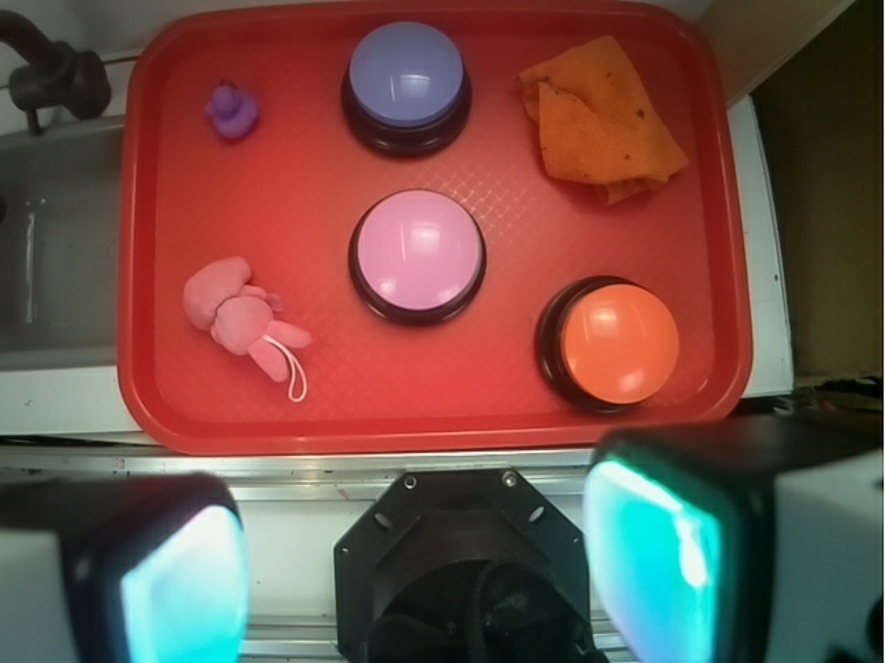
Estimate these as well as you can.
Estimate the distance from the camera to the blue-purple button at [404, 76].

11 inches

Across, is the orange cloth bigger than 5 inches?

nope

Looking at this photo, what's the depth of the orange button at [613, 343]?

11 inches

narrower than 1.4 inches, the pink button at [416, 250]?

nope

